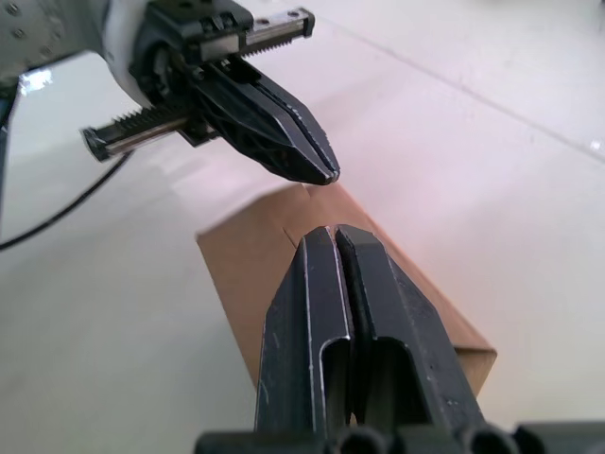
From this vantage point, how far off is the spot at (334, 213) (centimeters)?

roughly 13.7 cm

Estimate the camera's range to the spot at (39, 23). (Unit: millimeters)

roughly 174 mm

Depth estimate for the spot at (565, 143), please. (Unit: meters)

roughly 0.239 m

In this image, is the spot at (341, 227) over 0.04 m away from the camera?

yep

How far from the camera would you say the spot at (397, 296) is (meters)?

roughly 0.066 m

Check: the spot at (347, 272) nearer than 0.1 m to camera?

yep

